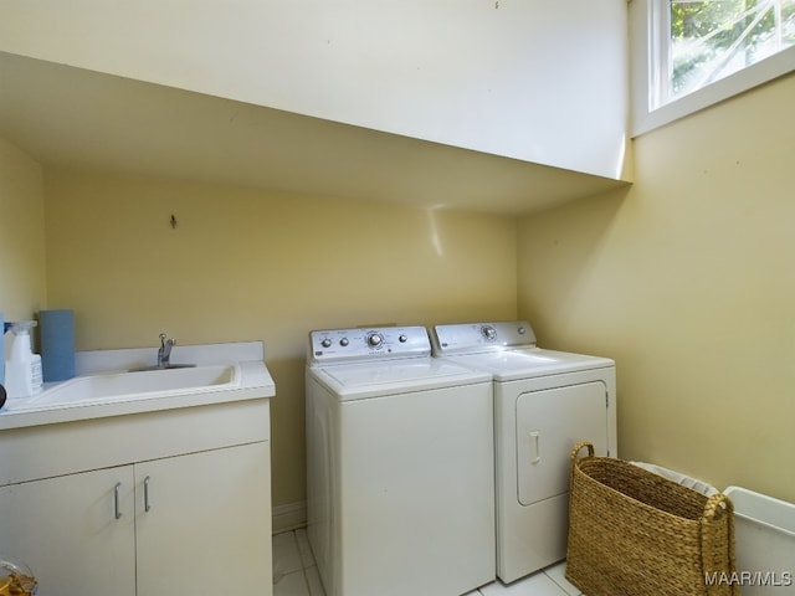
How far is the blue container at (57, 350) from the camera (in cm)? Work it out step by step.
Edge pixels: (55, 309), (59, 381)
Physical size: about 29.3 cm
Size in pixels = sqrt((59 - 55)^2 + (381 - 309)^2) = 72 px
Focal length: about 330 px
Distance = focal length * physical size / size in pixels = 330 * 29.3 / 72 = 134.3 cm
